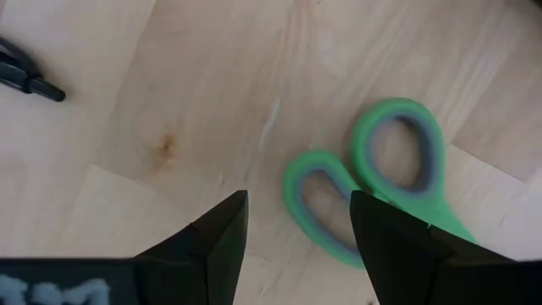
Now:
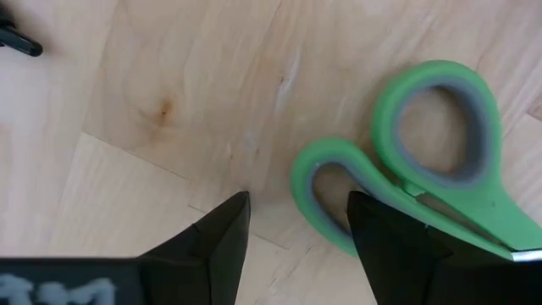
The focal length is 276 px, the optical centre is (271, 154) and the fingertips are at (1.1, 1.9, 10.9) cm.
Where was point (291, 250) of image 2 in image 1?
[275, 262]
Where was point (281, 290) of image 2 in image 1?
[268, 298]
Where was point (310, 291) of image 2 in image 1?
[295, 298]
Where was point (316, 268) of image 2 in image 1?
[297, 279]
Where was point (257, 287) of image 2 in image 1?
[247, 295]
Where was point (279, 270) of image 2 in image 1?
[265, 281]
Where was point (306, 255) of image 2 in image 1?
[288, 267]
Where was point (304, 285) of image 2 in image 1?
[289, 294]
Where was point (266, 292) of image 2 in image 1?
[255, 300]
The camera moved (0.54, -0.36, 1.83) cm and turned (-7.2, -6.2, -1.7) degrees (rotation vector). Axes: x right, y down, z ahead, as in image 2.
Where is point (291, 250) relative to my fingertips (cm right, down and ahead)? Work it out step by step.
In image 1: (275, 262)
Lens distortion: small
Corrected for the turn = (275, 262) rotated by (7.2, 6.2, 1.7) degrees = (302, 225)
Disparity in y = 225 - 250 = -25 px
Pixels from centre = 225 - 154 = 71 px
Depth = (focal length · move down - pixels from centre · move ahead) / disparity = (276 · (-0.36) - 71 · 1.83) / (-25) = (-99.36 - 129.93) / (-25) = -229.29 / (-25) = 9.2 cm
Right of the camera = (x - centre x) · depth / focal length = (291 - 271) · 9.2 / 276 = 0.7 cm
Down from the camera = (y - centre y) · depth / focal length = (250 - 154) · 9.2 / 276 = 3.2 cm
From the fingertips = (right, down, depth) - fingertips = (0.7, 3.2, 9.2) - (1.1, 1.9, 10.9) = (-0.4, 1.3, -1.7) cm
If I closed now, would that point be between the fingertips? yes
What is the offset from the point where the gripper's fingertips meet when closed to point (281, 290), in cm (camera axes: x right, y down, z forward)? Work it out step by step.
In image 1: (268, 298)
Lens distortion: small
Corrected for the turn = (268, 298) rotated by (7.2, 6.2, 1.7) degrees = (294, 257)
Disparity in y = 257 - 290 = -33 px
Pixels from centre = 257 - 154 = 103 px
Depth = (focal length · move down - pixels from centre · move ahead) / disparity = (276 · (-0.36) - 103 · 1.83) / (-33) = (-99.36 - 188.49) / (-33) = -287.85 / (-33) = 8.7 cm
Right of the camera = (x - centre x) · depth / focal length = (281 - 271) · 8.7 / 276 = 0.3 cm
Down from the camera = (y - centre y) · depth / focal length = (290 - 154) · 8.7 / 276 = 4.3 cm
From the fingertips = (right, down, depth) - fingertips = (0.3, 4.3, 8.7) - (1.1, 1.9, 10.9) = (-0.8, 2.4, -2.2) cm
If I closed now, would that point be between the fingertips? maybe
